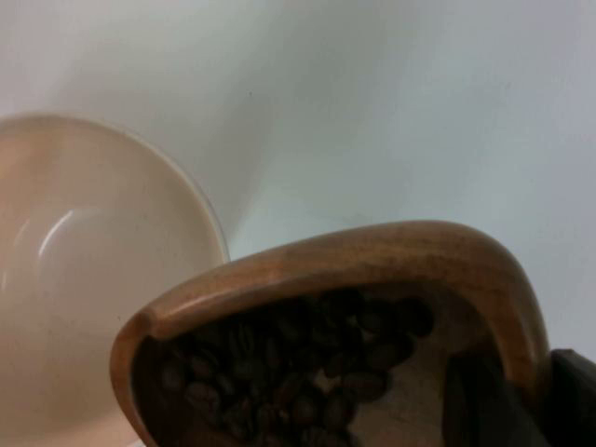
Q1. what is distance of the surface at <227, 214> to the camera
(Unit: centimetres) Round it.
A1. 42

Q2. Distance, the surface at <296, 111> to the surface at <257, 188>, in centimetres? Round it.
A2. 6

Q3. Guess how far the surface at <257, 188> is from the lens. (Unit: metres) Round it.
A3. 0.42

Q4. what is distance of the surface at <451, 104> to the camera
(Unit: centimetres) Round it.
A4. 39

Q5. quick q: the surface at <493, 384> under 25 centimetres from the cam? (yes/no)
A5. Yes

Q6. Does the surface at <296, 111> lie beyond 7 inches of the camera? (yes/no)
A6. Yes

